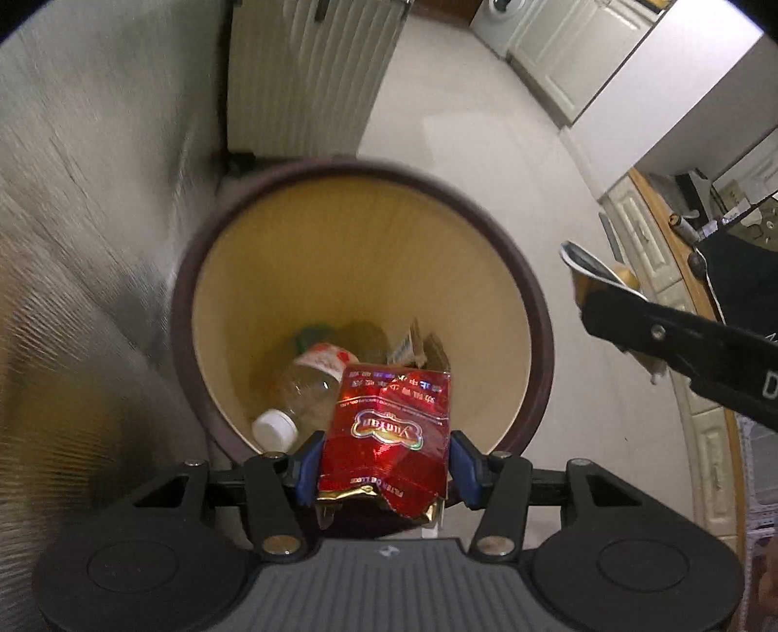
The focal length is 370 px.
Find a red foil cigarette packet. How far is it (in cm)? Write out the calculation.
Position in the image: (387, 437)
Opposite edges: (328, 432), (448, 448)
Span in pixels = √((448 - 328)² + (448 - 432)²) = 121 px
Actual span ≈ 4.6 cm
Depth = focal length × actual span / span in pixels = 370 × 4.6 / 121 = 14.1 cm
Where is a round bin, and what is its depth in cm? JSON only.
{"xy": [339, 242], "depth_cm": 32.0}
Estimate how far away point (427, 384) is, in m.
0.16
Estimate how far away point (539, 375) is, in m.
0.23
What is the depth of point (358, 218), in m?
0.30
